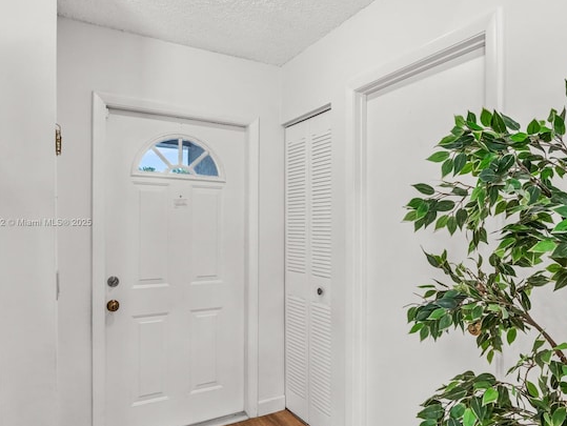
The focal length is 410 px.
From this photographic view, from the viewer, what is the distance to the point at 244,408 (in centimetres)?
272

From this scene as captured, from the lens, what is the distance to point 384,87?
2.03 m

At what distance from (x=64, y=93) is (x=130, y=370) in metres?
1.60

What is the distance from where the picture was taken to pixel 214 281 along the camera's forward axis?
2642 millimetres

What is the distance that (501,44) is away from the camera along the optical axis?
4.70 feet

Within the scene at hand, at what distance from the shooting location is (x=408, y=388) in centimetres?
185

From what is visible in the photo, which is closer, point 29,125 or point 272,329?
point 29,125

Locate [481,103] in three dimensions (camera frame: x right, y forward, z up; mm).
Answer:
(755, 1546, 417)

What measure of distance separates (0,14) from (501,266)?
1.84 meters

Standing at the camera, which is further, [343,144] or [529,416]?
[343,144]

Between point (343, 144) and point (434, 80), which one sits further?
point (343, 144)

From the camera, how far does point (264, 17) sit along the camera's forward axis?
2.20 meters

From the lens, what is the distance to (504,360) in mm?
1399

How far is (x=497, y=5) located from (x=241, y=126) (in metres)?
1.67

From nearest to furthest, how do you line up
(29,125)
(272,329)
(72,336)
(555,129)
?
(555,129)
(29,125)
(72,336)
(272,329)

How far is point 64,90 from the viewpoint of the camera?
2221 mm

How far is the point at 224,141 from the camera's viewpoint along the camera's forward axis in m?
2.71

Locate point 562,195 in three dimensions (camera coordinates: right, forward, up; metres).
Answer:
(0.56, 0.81, 0.04)

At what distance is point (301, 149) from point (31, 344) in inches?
70.8

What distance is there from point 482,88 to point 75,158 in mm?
2011

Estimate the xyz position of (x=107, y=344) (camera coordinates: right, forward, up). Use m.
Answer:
(-1.00, 2.33, -0.75)

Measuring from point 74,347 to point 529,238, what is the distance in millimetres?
2242

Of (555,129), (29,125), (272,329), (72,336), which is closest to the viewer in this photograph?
(555,129)
